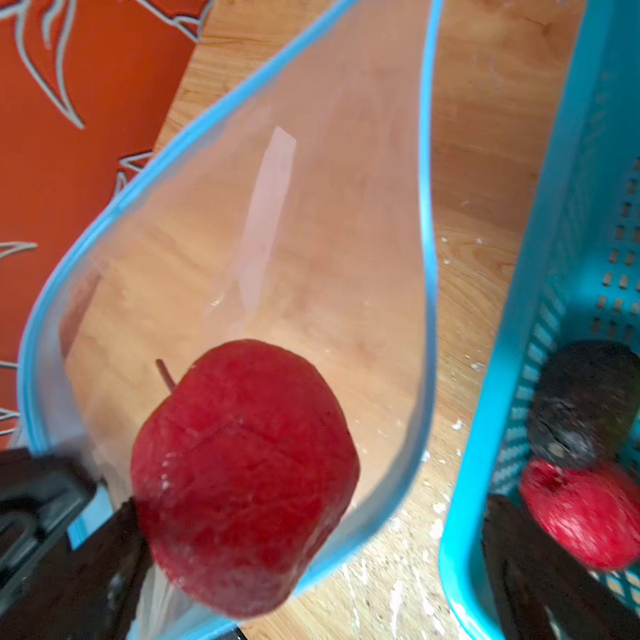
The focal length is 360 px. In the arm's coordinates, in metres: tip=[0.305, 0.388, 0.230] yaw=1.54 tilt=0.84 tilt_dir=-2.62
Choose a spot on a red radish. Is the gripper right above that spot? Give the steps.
Red radish: at (245, 468)
Spot straight below the gripper: (313, 513)
Offset right in the image ≈ -0.002 m
Offset up in the image ≈ 0.014 m
Image right, in the arm's axes = (cos(yaw), sin(yaw)) = (cos(1.54), sin(1.54)) = (0.031, 1.000)
Image up, in the arm's axes = (-sin(yaw), cos(yaw)) = (-1.000, 0.031)
Move = offset right × image right + offset up × image up = -0.002 × (0.031, 1.000) + 0.014 × (-1.000, 0.031) = (-0.014, -0.002) m
Target = tip + move = (0.305, 0.388) + (-0.014, -0.002) = (0.291, 0.386) m
Length of the move = √((-0.014)² + (-0.002)²) = 0.014 m
Lined up (within 0.02 m)? 0.014 < 0.02, so yes
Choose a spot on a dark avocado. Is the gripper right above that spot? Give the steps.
Dark avocado: at (590, 388)
Spot straight below the gripper: (313, 513)
Offset right in the image ≈ 0.081 m
Offset up in the image ≈ 0.031 m
Image right, in the arm's axes = (cos(yaw), sin(yaw)) = (cos(1.54), sin(1.54)) = (0.031, 1.000)
Image up, in the arm's axes = (-sin(yaw), cos(yaw)) = (-1.000, 0.031)
Move = offset right × image right + offset up × image up = 0.081 × (0.031, 1.000) + 0.031 × (-1.000, 0.031) = (-0.028, 0.082) m
Target = tip + move = (0.305, 0.388) + (-0.028, 0.082) = (0.277, 0.470) m
Length of the move = √((-0.028)² + 0.082²) = 0.087 m
Lined up (within 0.02 m)? 0.087 ≥ 0.02, so no
